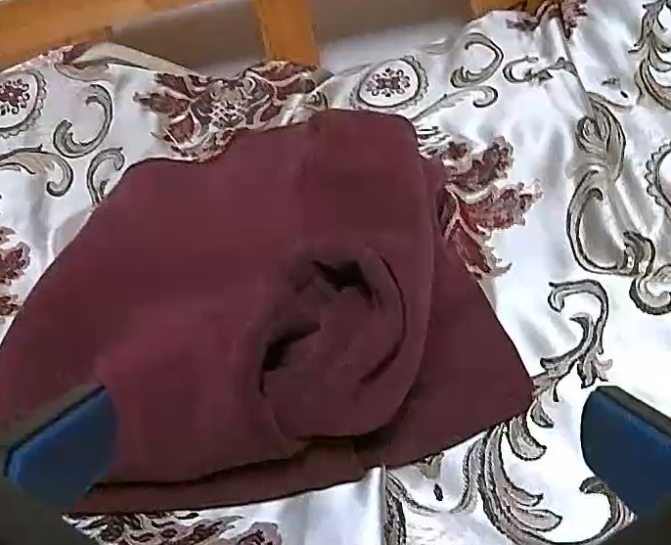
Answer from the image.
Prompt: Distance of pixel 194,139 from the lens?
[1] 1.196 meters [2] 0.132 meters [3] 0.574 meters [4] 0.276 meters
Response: 3

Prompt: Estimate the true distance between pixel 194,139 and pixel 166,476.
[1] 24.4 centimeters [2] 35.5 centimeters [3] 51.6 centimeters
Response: 2

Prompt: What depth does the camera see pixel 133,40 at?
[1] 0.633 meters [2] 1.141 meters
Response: 1

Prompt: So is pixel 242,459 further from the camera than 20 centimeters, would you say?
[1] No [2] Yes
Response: 2

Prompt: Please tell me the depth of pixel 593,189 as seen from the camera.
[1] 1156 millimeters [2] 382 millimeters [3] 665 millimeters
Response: 2

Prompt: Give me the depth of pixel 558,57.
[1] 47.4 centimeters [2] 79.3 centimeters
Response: 1

